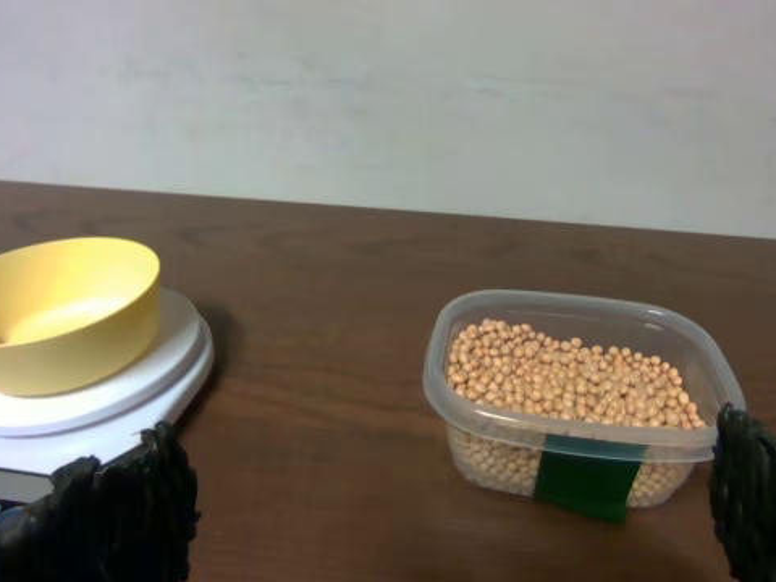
**Question:** What about the green label, within 40cm of the jaw tips?
**Answer:** yes

**Question:** Give the depth of the scale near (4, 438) relative to the camera.
**Answer:** about 28.2cm

**Question:** If the hand keeps moving straight where it points, how far until the fingertips are level with the yellow scoop?
**Answer:** about 22.6cm

**Question:** what sideways move puts the gripper in line with the scale?
**Answer:** left: 23.7cm

**Question:** Tell me the sideways distance I'd have to cover to line up with the yellow scoop.
**Answer:** left: 25.7cm

